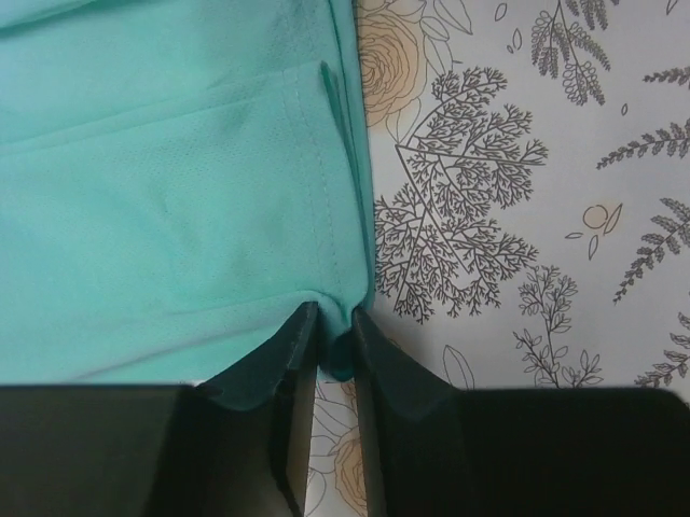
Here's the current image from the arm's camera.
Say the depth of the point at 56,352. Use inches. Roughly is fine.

7 inches.

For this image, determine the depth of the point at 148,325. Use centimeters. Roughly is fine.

17 centimeters.

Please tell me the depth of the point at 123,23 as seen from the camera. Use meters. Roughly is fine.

0.16 meters.

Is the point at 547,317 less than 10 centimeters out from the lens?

No.

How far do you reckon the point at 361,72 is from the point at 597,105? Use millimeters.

75 millimeters.

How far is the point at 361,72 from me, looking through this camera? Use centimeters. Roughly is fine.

14 centimeters.

